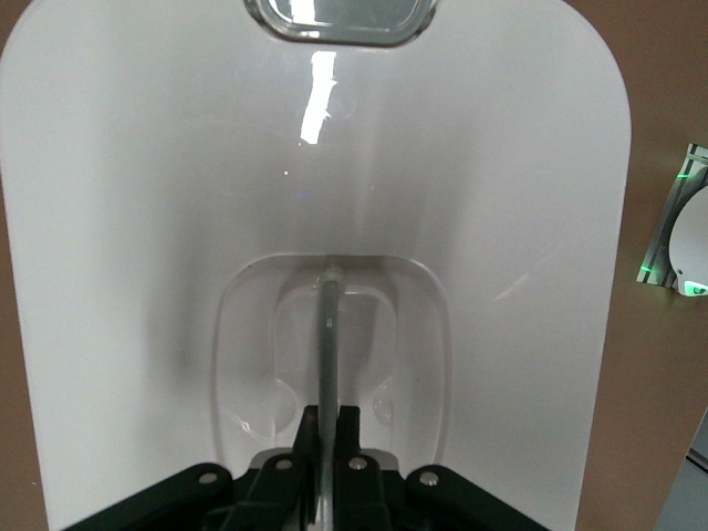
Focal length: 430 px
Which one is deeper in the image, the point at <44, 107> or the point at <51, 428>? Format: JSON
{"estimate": "point at <51, 428>"}
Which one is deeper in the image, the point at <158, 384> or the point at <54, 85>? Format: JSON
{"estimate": "point at <158, 384>"}
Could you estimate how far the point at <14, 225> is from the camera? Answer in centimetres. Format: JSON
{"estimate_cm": 15.4}
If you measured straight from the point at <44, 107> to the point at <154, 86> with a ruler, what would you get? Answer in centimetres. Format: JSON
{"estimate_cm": 3.7}
